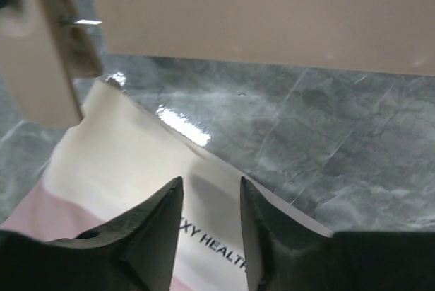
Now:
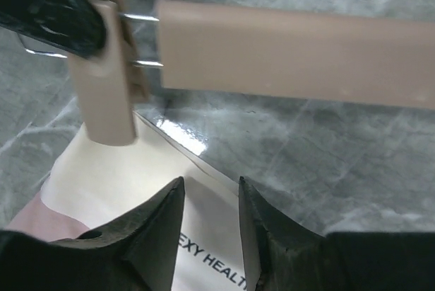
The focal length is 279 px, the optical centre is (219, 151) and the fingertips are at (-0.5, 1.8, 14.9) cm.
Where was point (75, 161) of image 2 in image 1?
[74, 148]
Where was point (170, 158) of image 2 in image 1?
[165, 144]
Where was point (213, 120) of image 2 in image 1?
[205, 104]
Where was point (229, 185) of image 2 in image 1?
[224, 167]
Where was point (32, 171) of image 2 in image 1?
[33, 159]
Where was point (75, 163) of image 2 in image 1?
[73, 150]
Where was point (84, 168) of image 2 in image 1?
[83, 155]
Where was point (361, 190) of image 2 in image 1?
[351, 168]
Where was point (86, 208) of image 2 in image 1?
[88, 194]
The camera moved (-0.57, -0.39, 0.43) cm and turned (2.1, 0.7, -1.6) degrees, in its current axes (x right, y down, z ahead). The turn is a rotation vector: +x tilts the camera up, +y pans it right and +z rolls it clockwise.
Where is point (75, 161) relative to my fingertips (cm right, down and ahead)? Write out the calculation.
Same point in image 1: (74, 148)
Lens distortion: small
Corrected for the turn = (74, 148) rotated by (-2.1, -0.7, 1.6) degrees = (70, 154)
Disparity in y = 154 - 161 = -7 px, too small to triangulate
Depth ≈ 15.9 cm
Right of the camera = (x - centre x) * depth / focal length = (75 - 219) * 15.9 / 279 = -8.2 cm
Down from the camera = (y - centre y) * depth / focal length = (161 - 151) * 15.9 / 279 = 0.6 cm
From the fingertips = (right, down, depth) - fingertips = (-8.2, 0.6, 15.9) - (-0.5, 1.8, 14.9) = (-7.7, -1.2, 1.0) cm
If I closed now, would that point be between the fingertips? no
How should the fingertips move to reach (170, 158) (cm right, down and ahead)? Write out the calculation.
Same point in image 1: (165, 144)
Lens distortion: small
Corrected for the turn = (165, 144) rotated by (-2.1, -0.7, 1.6) degrees = (162, 153)
Disparity in x = 162 - 170 = -8 px, too small to triangulate
Depth ≈ 15.5 cm
Right of the camera = (x - centre x) * depth / focal length = (170 - 219) * 15.5 / 279 = -2.7 cm
Down from the camera = (y - centre y) * depth / focal length = (158 - 151) * 15.5 / 279 = 0.4 cm
From the fingertips = (right, down, depth) - fingertips = (-2.7, 0.4, 15.5) - (-0.5, 1.8, 14.9) = (-2.2, -1.4, 0.6) cm
If I closed now, would that point be between the fingertips? maybe
